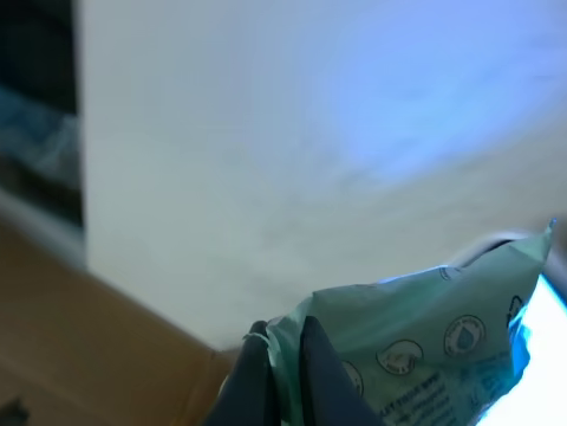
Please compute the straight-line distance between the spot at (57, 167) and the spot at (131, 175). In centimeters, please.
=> 26.5 cm
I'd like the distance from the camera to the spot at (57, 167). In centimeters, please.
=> 57.2 cm
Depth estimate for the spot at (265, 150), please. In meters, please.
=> 0.262 m
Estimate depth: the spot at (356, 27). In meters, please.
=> 0.171 m
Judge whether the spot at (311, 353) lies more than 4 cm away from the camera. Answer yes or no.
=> Yes
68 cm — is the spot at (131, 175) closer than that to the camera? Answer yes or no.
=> Yes
